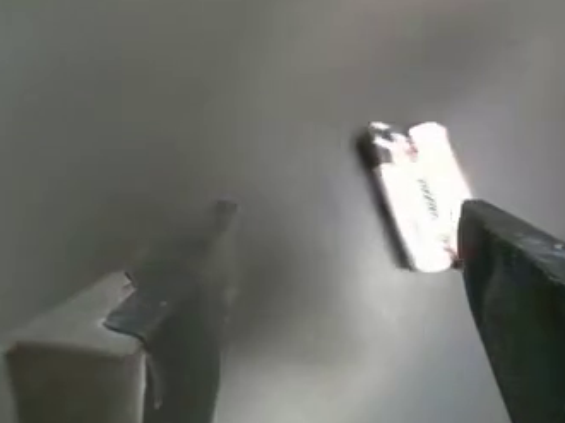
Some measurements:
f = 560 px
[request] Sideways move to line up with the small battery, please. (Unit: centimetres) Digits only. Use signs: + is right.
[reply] 3.4
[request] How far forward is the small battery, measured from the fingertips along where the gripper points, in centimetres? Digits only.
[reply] 9.0
